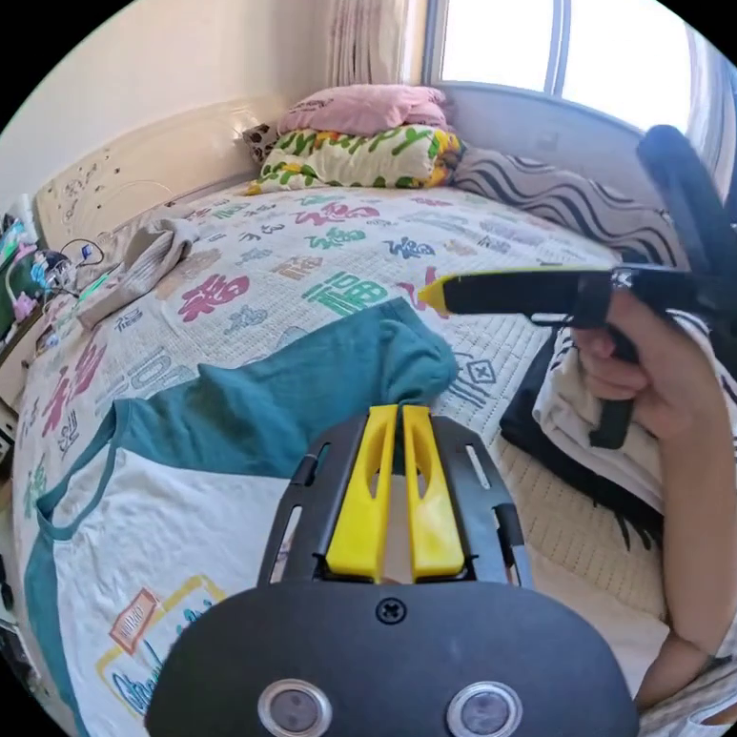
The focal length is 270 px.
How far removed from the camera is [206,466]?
0.651ft

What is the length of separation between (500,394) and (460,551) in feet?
0.71

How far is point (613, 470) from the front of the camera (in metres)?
0.15

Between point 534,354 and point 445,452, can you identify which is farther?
point 534,354

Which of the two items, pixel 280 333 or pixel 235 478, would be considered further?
pixel 280 333

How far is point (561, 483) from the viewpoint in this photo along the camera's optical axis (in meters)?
0.18

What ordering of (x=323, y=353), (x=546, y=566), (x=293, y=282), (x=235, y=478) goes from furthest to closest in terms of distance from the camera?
(x=293, y=282) → (x=323, y=353) → (x=235, y=478) → (x=546, y=566)

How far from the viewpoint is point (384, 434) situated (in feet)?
0.35

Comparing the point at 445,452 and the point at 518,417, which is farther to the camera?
the point at 518,417

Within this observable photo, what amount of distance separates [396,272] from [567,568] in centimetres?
41.8

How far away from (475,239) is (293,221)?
43.2cm

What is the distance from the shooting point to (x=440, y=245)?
47.5cm

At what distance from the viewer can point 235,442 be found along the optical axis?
0.693ft

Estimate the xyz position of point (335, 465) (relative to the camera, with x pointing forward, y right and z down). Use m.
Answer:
(0.086, -0.012, 0.032)

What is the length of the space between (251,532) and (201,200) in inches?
63.88

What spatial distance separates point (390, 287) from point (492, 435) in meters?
0.25

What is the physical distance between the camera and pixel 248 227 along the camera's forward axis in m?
0.63

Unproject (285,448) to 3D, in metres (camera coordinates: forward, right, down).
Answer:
(0.206, -0.068, 0.063)

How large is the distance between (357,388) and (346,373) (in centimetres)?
2.0

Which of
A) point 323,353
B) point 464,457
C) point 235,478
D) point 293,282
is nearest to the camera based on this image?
point 464,457

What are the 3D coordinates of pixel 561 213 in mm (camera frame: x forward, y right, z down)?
(730, 674, -597)

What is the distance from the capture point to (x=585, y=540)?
0.463ft

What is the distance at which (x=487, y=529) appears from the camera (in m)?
0.06
